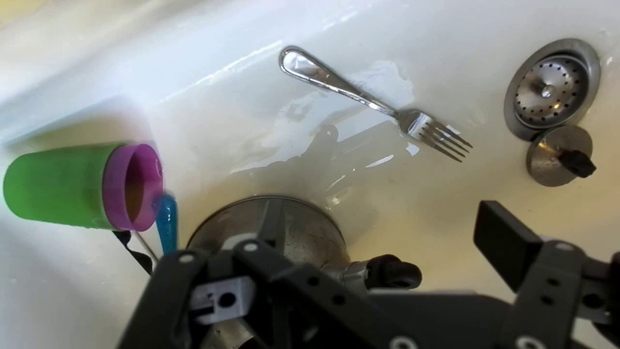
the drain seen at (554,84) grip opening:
10.9 cm
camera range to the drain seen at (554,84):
38.2 cm
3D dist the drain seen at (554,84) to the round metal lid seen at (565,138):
6.4 cm
